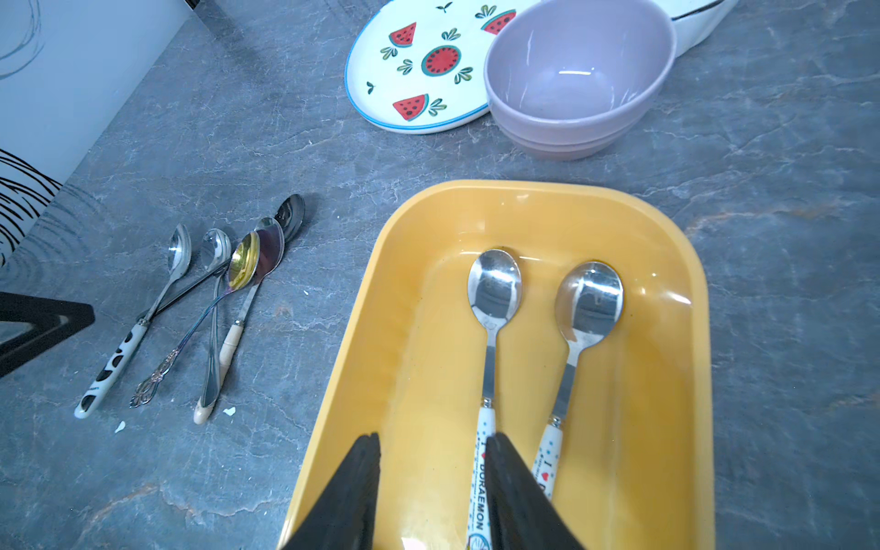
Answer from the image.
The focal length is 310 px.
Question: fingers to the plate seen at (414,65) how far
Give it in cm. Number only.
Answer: 34.4

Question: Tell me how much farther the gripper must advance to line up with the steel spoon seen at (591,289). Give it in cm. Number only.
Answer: 10.1

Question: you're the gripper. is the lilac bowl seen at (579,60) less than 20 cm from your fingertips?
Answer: nope

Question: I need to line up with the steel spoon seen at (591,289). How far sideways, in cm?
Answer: right: 9.6

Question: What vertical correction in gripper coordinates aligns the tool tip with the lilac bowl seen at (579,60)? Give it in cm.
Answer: up: 12.0

